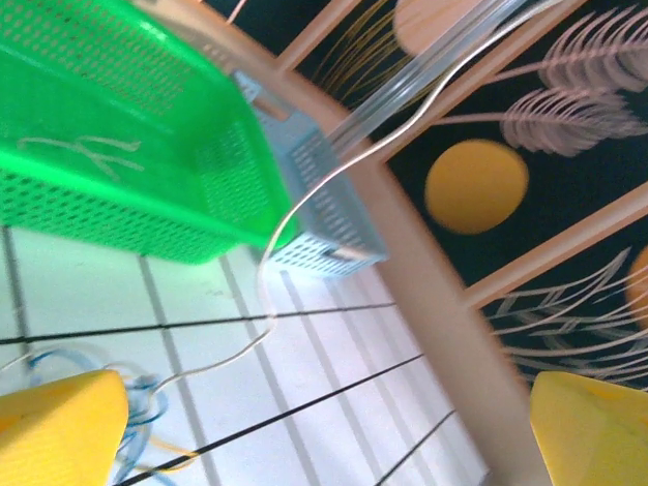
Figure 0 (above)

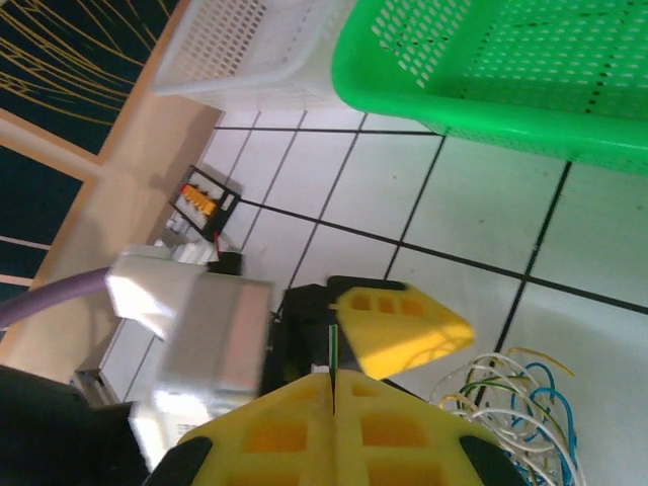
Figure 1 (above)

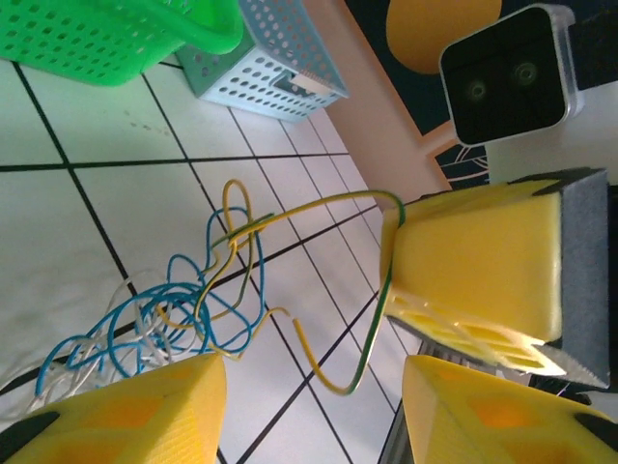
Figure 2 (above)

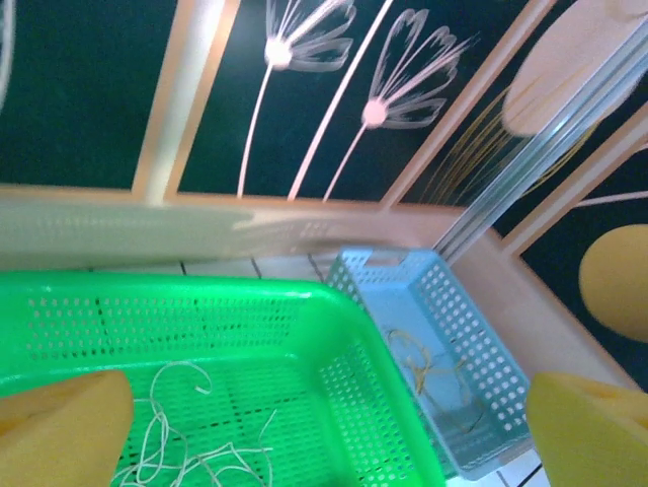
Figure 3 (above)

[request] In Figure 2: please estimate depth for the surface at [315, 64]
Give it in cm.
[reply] About 49.9 centimetres
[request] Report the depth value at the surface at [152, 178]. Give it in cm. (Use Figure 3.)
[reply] About 37.8 centimetres
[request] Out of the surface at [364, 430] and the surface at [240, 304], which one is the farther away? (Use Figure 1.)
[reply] The surface at [240, 304]
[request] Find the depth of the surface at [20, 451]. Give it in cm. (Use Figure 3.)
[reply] About 6.2 centimetres
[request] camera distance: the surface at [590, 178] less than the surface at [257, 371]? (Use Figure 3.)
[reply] No
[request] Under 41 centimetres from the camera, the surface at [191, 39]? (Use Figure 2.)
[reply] Yes
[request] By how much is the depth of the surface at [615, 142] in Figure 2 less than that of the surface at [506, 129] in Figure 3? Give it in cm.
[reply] 48.1 centimetres
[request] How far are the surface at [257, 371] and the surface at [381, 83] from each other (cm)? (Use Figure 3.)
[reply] About 33.5 centimetres
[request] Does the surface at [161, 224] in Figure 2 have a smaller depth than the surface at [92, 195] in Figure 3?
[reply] Yes
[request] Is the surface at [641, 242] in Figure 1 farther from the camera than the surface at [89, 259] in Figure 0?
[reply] No
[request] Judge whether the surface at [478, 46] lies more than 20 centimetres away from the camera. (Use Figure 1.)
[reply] Yes
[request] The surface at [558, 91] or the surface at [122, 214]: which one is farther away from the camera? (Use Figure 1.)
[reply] The surface at [122, 214]
